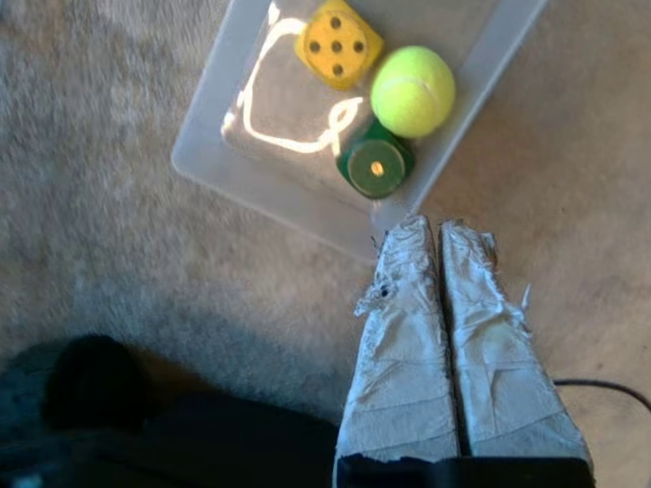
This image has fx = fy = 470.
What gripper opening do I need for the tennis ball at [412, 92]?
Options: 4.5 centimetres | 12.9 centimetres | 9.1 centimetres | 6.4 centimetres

6.4 centimetres

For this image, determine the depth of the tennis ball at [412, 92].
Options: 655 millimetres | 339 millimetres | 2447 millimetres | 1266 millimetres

339 millimetres

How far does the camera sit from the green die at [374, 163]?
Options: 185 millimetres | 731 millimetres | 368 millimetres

368 millimetres

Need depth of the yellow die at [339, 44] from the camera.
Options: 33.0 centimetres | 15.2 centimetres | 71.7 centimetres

33.0 centimetres

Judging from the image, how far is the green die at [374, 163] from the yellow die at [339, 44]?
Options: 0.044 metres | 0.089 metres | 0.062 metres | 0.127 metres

0.089 metres

